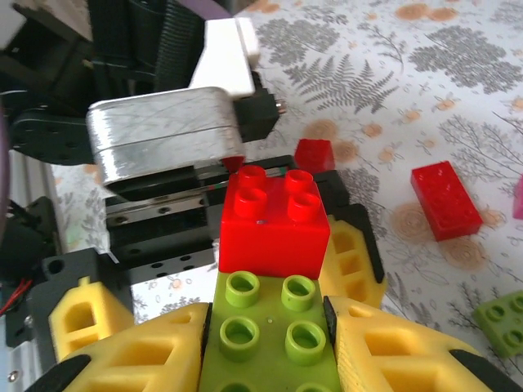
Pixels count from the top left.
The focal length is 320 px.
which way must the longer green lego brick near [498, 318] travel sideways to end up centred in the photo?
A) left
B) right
A) left
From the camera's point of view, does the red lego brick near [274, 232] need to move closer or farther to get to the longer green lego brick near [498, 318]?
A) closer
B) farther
B) farther
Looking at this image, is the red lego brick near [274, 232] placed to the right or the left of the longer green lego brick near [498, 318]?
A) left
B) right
A) left
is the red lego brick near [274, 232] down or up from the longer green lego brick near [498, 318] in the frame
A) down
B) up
B) up
